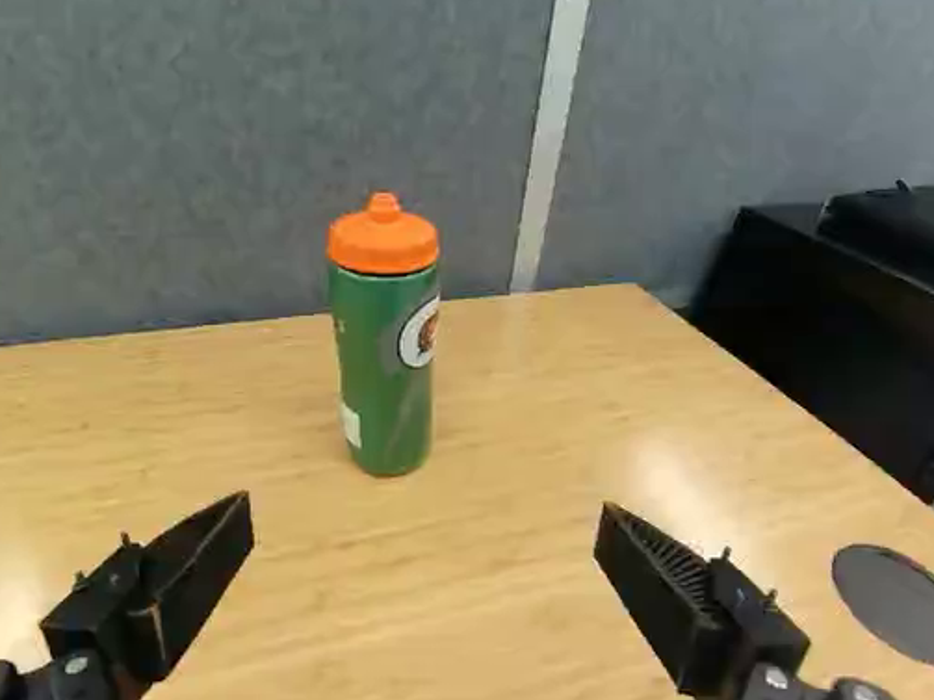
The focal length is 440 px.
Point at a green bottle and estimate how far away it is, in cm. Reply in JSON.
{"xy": [370, 379], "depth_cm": 30.8}
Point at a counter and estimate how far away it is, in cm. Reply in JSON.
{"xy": [556, 689], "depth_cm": 25.6}
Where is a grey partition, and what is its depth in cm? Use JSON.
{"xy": [184, 153], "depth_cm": 45.8}
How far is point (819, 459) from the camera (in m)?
0.409
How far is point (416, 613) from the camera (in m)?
0.287
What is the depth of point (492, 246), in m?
0.616
